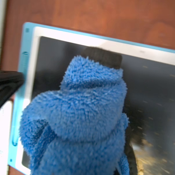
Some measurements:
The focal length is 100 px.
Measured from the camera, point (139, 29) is 88mm away.
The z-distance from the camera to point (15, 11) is 125mm.
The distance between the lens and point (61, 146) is 45mm.
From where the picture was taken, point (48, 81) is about 120mm away.
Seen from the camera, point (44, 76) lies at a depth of 121mm.
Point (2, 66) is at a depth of 140mm.
